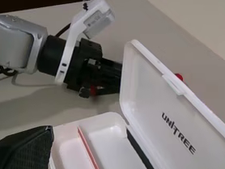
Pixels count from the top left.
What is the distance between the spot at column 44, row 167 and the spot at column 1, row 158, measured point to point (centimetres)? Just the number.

2.2

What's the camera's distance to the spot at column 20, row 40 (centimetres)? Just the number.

38.2

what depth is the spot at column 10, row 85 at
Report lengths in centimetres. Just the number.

47.5

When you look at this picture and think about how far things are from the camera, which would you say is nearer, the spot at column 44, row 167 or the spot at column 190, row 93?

spot at column 44, row 167

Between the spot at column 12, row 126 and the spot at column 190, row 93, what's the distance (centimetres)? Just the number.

24.4

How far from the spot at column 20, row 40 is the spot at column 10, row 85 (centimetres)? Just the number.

11.5

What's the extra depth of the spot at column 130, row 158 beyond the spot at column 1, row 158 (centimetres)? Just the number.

24.8

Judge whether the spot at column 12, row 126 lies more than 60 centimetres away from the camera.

No.

